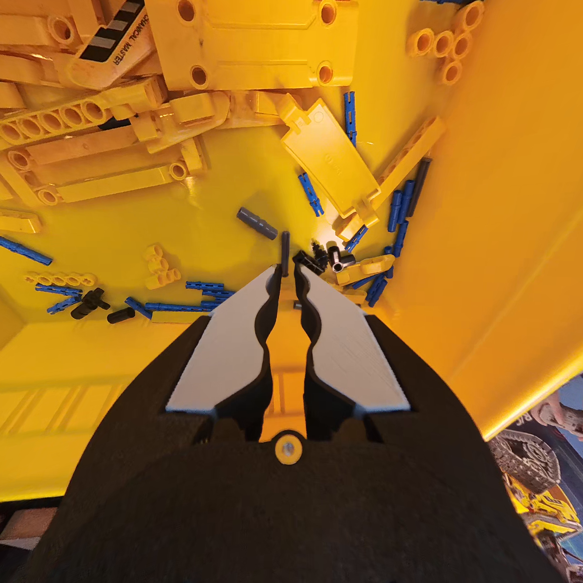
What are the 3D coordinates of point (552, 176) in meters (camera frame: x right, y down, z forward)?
(0.083, -0.037, 0.078)

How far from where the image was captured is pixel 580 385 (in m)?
0.295

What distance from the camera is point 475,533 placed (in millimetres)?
41

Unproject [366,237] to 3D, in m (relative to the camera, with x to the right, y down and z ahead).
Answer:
(0.047, -0.034, 0.153)

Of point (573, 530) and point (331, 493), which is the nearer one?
point (331, 493)

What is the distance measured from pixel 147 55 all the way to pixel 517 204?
0.142m

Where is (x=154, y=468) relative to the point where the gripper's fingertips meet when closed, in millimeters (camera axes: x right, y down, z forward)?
(-27, 50, -104)

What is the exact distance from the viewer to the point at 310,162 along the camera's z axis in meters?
0.120

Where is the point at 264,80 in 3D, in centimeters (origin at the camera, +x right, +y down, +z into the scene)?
(-1.0, -8.0, 9.3)

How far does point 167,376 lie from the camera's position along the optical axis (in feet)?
0.233

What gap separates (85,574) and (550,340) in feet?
0.422

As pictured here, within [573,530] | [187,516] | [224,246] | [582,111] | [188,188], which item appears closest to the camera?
[187,516]

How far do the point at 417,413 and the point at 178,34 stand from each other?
0.450 feet

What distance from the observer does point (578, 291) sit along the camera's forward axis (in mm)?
74

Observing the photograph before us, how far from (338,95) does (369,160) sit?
0.106 feet

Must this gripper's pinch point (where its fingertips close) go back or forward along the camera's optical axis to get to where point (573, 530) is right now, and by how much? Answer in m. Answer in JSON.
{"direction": "forward", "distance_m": 0.109}

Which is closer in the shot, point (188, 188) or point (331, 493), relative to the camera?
point (331, 493)

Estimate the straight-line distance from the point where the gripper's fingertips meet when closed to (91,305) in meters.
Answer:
0.133

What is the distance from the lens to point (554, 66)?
7.5 centimetres

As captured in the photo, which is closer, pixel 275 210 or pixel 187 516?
pixel 187 516

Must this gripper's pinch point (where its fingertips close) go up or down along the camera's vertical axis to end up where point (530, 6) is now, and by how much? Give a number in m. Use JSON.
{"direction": "up", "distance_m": 0.078}

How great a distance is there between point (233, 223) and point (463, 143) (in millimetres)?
116

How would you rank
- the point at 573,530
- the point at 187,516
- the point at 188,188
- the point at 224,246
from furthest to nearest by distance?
the point at 573,530, the point at 224,246, the point at 188,188, the point at 187,516

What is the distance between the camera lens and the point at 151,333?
17.0 cm

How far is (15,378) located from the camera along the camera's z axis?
0.479ft

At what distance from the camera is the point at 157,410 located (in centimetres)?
6.3
